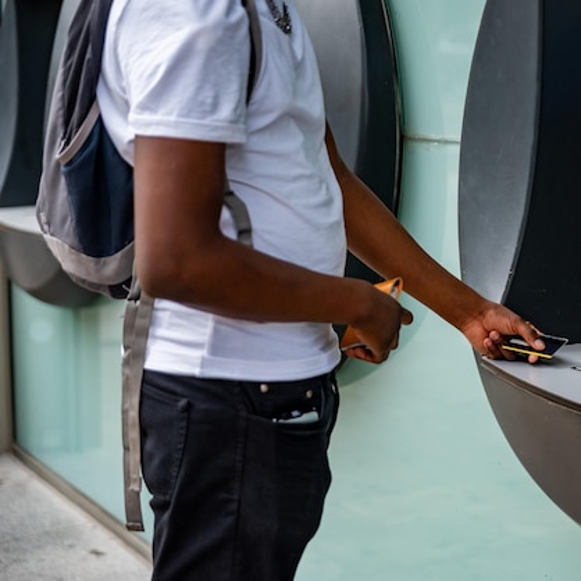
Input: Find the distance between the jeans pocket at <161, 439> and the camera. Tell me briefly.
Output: Its depth is about 2.45 meters.
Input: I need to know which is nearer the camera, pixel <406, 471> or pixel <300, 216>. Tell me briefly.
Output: It's pixel <300, 216>.
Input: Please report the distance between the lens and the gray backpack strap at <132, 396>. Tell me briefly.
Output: That's 2.47 meters.
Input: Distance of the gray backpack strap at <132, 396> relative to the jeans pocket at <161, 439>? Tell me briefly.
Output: 0.07 meters or so.
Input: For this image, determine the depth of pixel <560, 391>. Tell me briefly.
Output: 2.56 meters from the camera.
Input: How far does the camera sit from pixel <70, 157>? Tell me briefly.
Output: Pixel <70, 157> sits about 2.43 meters away.
